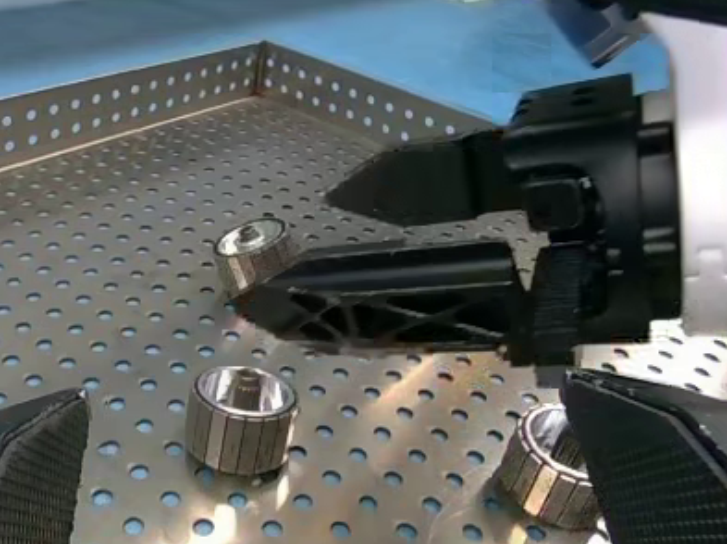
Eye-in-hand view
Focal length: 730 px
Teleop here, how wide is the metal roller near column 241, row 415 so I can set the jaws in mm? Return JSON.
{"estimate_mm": 35}
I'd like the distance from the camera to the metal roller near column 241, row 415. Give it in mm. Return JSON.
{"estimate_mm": 228}
